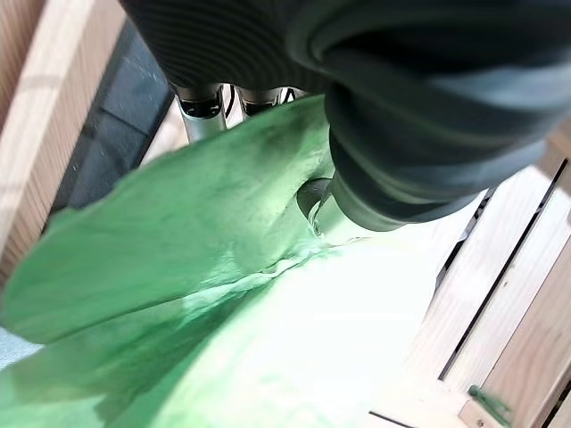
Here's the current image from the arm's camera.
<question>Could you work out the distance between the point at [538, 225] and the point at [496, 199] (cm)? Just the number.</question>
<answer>7.7</answer>
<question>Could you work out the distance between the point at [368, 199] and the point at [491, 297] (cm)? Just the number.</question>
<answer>42.2</answer>
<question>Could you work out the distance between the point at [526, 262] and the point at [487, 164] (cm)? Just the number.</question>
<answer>44.4</answer>
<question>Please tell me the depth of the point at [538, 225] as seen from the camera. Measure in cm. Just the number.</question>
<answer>39.7</answer>
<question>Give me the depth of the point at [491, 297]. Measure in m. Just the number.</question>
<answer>0.405</answer>
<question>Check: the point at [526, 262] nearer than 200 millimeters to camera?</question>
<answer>nope</answer>
